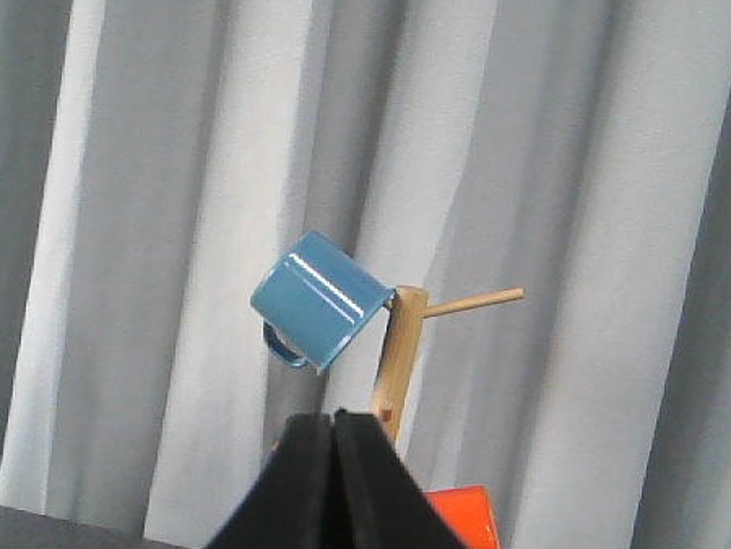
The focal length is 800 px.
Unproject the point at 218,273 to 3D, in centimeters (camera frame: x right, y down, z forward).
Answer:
(-12.2, -0.1, 65.8)

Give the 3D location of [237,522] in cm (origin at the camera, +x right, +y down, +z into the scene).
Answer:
(-1.3, 2.6, 8.4)

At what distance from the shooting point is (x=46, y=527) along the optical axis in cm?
67.7

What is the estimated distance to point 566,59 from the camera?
63.7cm

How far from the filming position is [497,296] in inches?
19.75

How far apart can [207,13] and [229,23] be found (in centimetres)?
2.4

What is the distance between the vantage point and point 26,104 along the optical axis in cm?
66.1

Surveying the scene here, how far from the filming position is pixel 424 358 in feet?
2.155

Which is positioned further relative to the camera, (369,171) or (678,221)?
(369,171)

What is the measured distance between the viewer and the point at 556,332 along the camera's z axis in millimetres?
656

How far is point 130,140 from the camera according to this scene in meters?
0.649

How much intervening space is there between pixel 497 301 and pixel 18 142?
43.0 cm

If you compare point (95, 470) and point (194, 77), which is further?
point (95, 470)

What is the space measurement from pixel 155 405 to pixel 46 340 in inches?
4.36

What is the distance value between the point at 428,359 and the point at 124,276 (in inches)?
10.51

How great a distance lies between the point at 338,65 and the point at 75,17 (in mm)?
204

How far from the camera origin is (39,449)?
2.243 feet

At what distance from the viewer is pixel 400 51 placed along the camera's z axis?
632 mm

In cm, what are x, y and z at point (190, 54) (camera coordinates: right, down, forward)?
(-14.2, -17.9, 64.7)

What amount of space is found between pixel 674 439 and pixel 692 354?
0.072 m

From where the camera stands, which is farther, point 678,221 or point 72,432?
point 72,432
